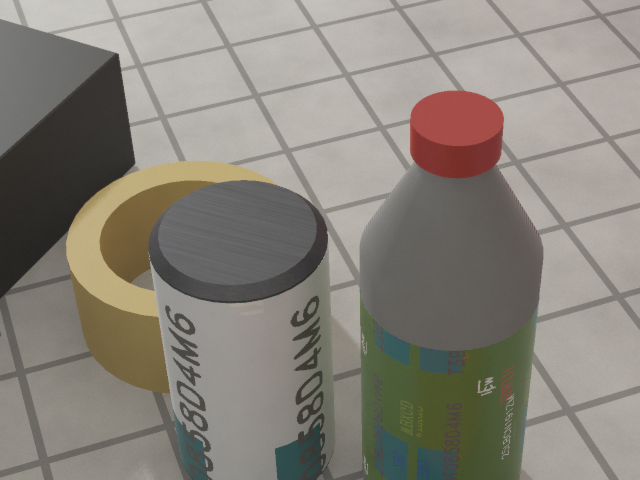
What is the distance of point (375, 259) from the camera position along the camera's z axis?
46.0 cm

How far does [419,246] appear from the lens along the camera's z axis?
446mm

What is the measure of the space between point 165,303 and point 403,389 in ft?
0.300

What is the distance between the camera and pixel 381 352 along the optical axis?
1.568 feet

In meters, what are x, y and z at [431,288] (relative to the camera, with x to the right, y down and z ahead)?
(0.037, 0.016, 0.447)

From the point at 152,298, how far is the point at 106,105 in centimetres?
14.4

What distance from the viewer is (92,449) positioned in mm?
576

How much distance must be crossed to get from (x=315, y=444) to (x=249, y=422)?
3.9 centimetres

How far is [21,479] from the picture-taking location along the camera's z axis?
0.565m

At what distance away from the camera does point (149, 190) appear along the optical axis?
24.82 inches

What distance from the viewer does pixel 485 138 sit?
426 millimetres

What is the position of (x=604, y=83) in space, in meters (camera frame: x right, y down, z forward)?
(0.161, -0.088, 0.763)

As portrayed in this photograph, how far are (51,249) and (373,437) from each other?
0.758 ft

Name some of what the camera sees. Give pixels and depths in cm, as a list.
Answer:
- bottle [448, 305]: 44.8 cm

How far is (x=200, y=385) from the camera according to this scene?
0.506 meters

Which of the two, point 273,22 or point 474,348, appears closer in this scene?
point 474,348

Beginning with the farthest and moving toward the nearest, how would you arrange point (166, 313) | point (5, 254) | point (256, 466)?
point (5, 254), point (256, 466), point (166, 313)

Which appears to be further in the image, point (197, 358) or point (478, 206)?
point (197, 358)
